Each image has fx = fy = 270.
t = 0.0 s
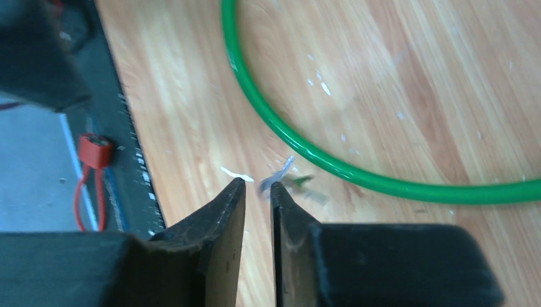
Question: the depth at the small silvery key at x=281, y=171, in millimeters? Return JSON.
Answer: {"result_mm": 224}

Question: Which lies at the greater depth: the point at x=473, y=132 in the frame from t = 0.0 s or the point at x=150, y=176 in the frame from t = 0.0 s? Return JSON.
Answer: {"result": "point at x=150, y=176 in the frame from t = 0.0 s"}

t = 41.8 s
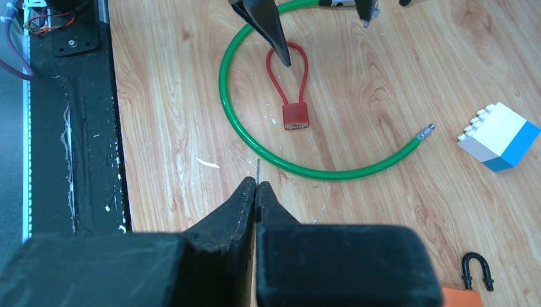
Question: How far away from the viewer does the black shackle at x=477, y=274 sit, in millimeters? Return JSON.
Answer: {"result_mm": 322}

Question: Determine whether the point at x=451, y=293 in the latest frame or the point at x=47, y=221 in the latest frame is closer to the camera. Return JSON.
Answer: {"result": "point at x=451, y=293 in the latest frame"}

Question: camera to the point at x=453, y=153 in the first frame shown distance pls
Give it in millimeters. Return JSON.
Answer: {"result_mm": 168}

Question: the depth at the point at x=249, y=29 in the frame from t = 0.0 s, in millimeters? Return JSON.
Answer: {"result_mm": 226}

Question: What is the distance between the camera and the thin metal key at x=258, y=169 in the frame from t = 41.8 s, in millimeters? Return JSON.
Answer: {"result_mm": 363}

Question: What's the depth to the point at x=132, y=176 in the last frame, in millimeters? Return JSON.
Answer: {"result_mm": 365}

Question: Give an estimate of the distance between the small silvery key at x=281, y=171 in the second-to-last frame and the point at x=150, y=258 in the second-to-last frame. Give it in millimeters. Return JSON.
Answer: {"result_mm": 184}

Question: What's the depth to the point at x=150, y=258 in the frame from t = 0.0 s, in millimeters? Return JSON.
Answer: {"result_mm": 43}

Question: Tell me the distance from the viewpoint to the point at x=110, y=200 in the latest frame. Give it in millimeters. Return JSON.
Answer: {"result_mm": 357}

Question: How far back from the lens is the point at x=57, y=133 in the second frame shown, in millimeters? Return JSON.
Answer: {"result_mm": 382}

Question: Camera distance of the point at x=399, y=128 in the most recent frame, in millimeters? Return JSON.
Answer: {"result_mm": 374}

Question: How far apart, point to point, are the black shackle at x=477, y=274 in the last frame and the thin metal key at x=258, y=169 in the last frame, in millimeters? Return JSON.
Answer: {"result_mm": 292}

